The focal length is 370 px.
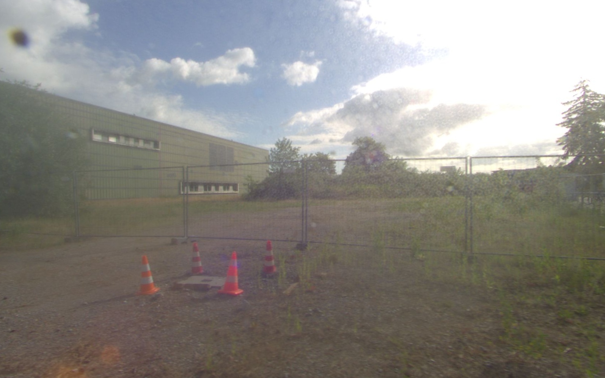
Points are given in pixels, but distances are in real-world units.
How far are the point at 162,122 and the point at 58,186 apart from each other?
34219mm

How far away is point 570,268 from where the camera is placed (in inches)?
234

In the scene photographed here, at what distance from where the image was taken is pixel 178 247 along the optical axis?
30.3 feet

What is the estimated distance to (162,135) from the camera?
50029 millimetres

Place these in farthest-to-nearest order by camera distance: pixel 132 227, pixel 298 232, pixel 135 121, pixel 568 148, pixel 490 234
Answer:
pixel 568 148 > pixel 135 121 > pixel 132 227 > pixel 298 232 > pixel 490 234

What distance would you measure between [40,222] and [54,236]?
4.21 metres

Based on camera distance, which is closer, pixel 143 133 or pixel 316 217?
pixel 316 217

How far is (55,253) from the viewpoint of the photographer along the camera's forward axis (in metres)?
8.54

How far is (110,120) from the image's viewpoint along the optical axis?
137 feet

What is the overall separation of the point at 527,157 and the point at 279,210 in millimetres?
18375

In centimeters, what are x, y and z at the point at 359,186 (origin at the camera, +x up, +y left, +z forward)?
(34, -798, 5190)

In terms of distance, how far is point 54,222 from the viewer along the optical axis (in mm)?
14763

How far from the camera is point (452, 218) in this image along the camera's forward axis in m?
16.6

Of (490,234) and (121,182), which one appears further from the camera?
(121,182)

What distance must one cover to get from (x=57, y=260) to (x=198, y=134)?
5251 cm

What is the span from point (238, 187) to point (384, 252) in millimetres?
64461

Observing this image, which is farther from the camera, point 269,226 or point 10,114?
point 10,114

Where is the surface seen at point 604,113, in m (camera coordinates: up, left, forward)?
(13.82, -57.72, 71.24)

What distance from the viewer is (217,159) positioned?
209ft

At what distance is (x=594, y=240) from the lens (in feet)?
30.3

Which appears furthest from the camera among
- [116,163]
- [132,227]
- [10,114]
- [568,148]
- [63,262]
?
[568,148]

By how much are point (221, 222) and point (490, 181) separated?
63.5m

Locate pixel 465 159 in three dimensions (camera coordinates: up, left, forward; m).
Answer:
(0.56, -3.23, 7.36)
